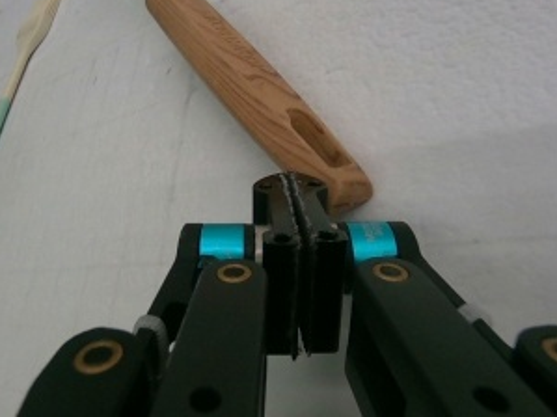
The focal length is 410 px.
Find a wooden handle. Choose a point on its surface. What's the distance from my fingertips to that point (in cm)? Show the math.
Where the fingertips would meet: pixel (276, 216), depth: about 11.2 cm
Wooden handle: pixel (250, 73), depth: about 11.0 cm
Forward = object depth - fingertip depth = 11.0 - 11.2 = -0.2 cm
Right of the fingertips: about -0.7 cm
Down from the fingertips: about -3.9 cm
Distance = sqrt(forward^2 + right^2 + down^2) = sqrt((-0.2)^2 + (-0.7)^2 + (-3.9)^2) = 4.0 cm
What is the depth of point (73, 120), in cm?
21.4
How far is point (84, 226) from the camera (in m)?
0.172
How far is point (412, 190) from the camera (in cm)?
10.0
